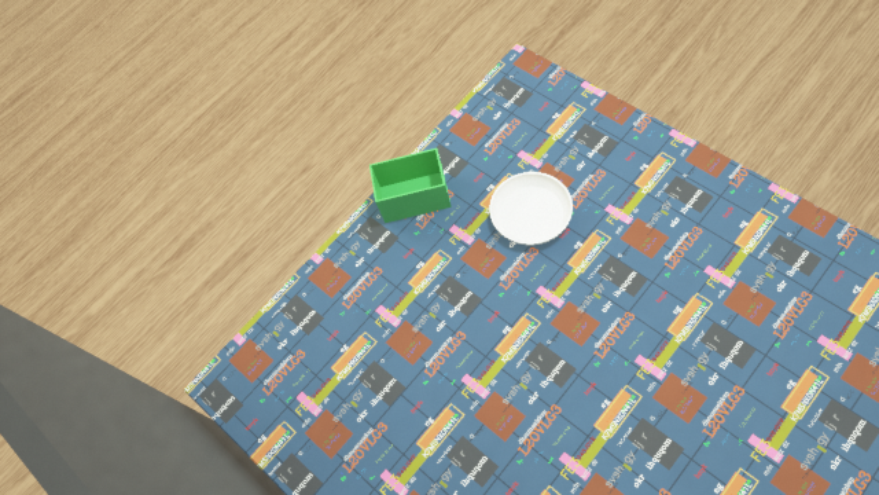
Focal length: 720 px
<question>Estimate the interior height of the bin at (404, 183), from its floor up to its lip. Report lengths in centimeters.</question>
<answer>6 cm</answer>
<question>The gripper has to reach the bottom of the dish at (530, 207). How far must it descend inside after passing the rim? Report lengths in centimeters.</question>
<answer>2 cm</answer>
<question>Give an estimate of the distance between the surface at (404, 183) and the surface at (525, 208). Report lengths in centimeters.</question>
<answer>18 cm</answer>
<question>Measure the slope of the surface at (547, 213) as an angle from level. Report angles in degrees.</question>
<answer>0°</answer>
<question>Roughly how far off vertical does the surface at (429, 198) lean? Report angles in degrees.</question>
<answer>0°</answer>
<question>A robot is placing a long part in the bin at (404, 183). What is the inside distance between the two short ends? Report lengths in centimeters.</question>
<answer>9 cm</answer>
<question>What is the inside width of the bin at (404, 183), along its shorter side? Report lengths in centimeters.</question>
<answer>6 cm</answer>
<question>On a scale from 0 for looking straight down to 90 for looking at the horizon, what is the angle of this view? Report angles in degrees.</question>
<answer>28°</answer>
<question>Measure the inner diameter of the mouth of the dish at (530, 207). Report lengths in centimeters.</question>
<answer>11 cm</answer>
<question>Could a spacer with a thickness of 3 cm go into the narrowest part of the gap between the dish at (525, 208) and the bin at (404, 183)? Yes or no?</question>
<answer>yes</answer>
